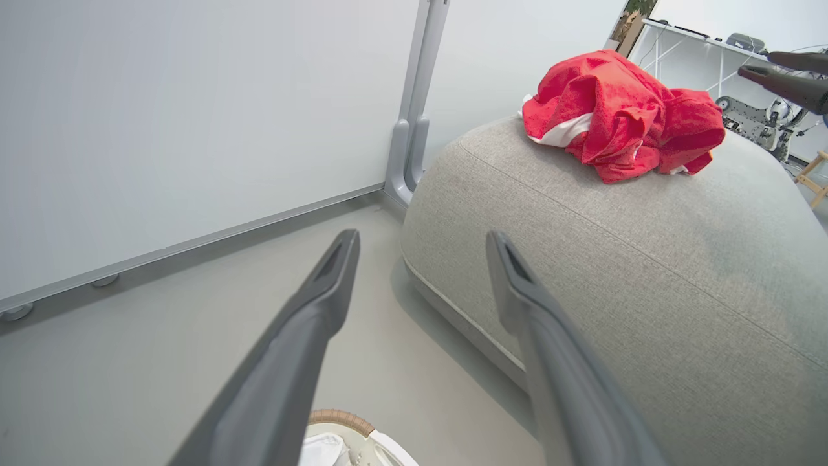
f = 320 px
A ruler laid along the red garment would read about 23.7 centimeters.
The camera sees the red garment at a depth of 31.9 centimeters.
